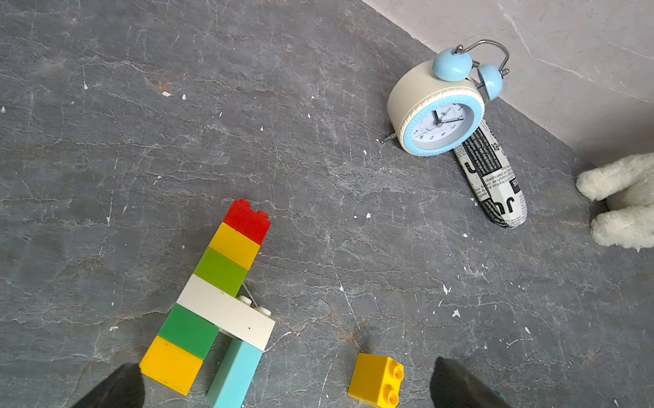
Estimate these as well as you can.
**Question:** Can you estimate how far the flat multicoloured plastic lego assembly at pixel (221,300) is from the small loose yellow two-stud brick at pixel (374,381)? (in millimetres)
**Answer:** 128

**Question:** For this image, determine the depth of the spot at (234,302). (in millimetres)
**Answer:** 192

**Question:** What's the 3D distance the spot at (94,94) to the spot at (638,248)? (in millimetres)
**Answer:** 817

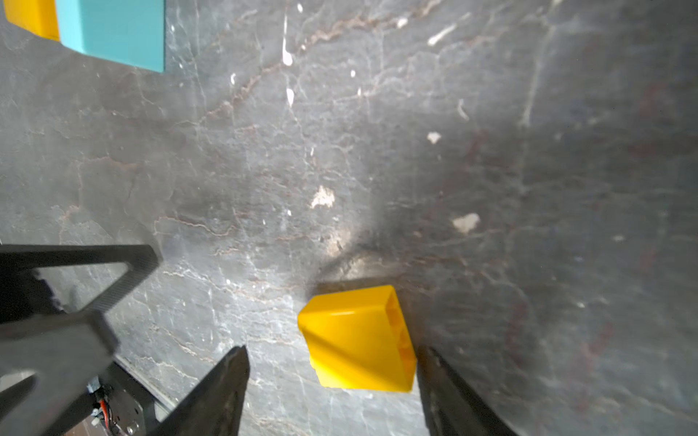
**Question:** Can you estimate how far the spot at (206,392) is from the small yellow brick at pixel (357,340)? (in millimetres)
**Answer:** 49

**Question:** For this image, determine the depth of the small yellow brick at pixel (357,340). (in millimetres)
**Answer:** 90

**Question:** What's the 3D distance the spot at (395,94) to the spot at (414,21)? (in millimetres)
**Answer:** 19

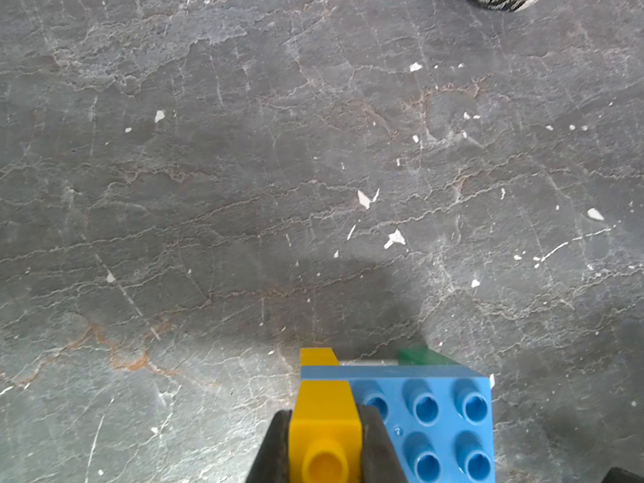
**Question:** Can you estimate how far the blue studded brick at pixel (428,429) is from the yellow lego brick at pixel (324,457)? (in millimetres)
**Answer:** 56

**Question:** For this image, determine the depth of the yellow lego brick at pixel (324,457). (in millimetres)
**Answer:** 72

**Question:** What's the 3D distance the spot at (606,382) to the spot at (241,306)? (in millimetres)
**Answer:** 186

